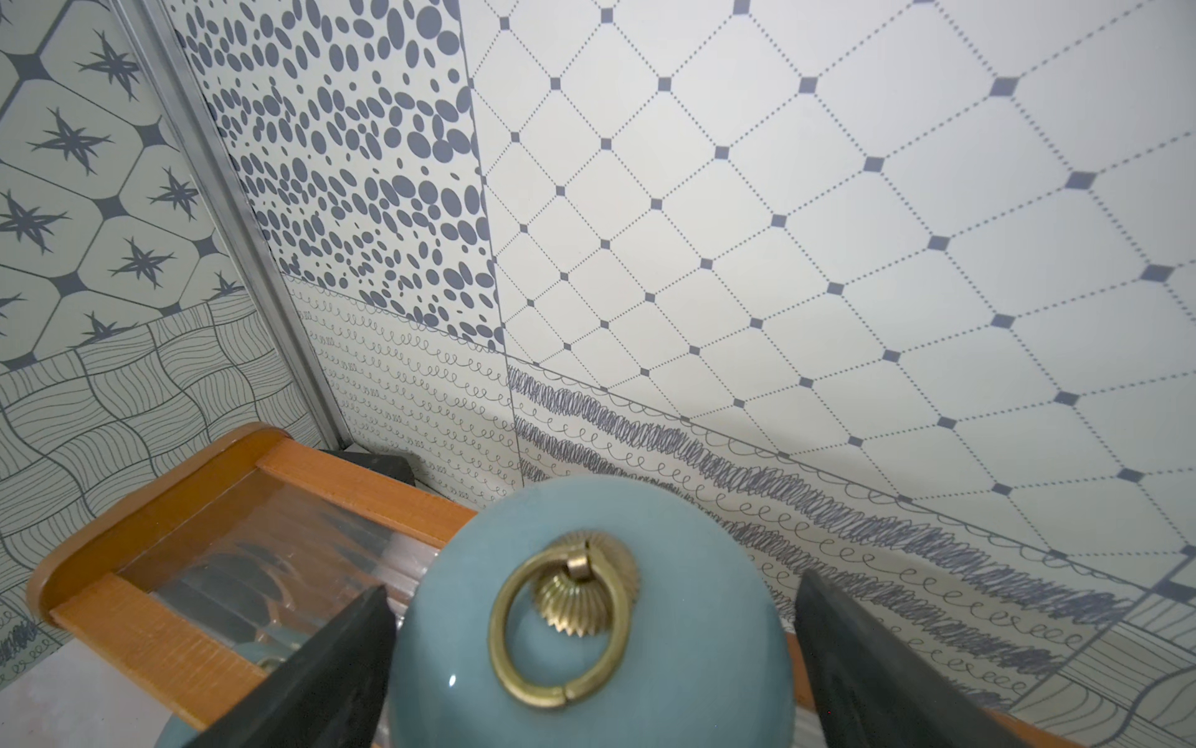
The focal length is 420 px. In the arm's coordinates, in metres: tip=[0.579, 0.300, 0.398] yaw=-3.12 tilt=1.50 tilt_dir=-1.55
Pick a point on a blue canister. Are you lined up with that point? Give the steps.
Blue canister: pixel (679, 676)
Spot straight below the gripper: (594, 604)
Gap right in the picture: about 0.015 m
Gap up in the picture: about -0.019 m
Picture right, in the arm's axes = (cos(yaw), sin(yaw)) = (cos(-3.12), sin(-3.12)) = (-1.000, -0.022)
Picture up, in the arm's axes = (-sin(yaw), cos(yaw)) = (0.022, -1.000)
Move = gap right * picture right + gap up * picture up = 0.015 * (-1.000, -0.022) + (-0.019) * (0.022, -1.000) = (-0.015, 0.019) m
Target = tip + move = (0.579, 0.300) + (-0.015, 0.019) = (0.564, 0.319) m
Distance to move = sqrt((-0.015)^2 + 0.019^2) = 0.024 m
Lined up (within 0.02 m)? 0.024 >= 0.02, so no
